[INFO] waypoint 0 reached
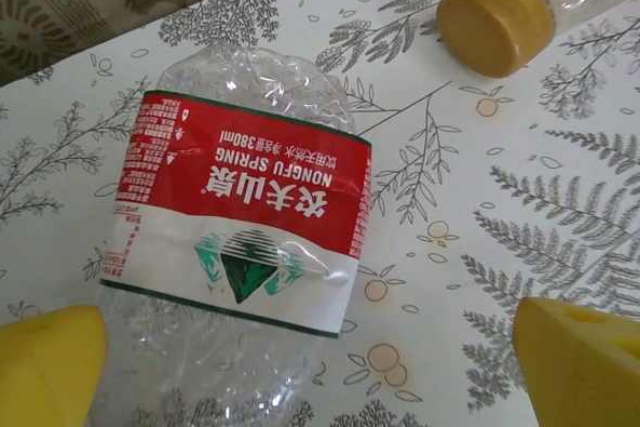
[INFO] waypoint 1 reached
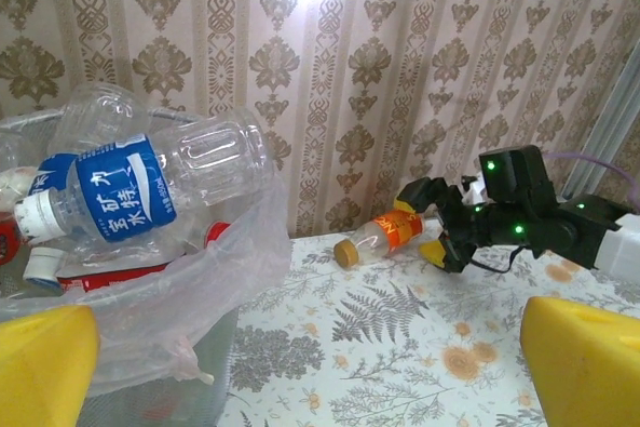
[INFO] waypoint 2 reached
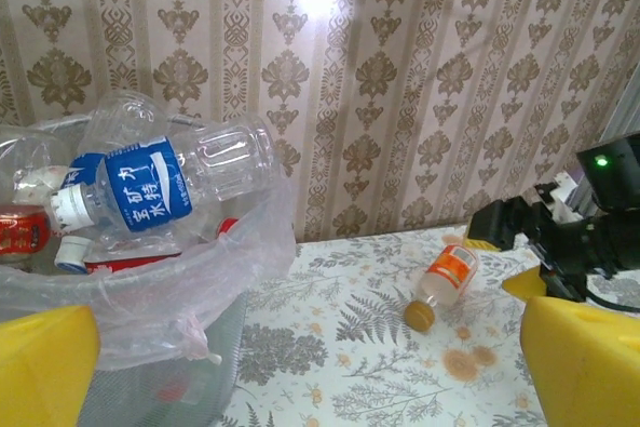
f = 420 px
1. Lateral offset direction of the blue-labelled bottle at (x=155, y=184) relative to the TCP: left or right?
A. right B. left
B
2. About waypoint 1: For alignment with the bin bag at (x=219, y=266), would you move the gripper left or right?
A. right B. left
B
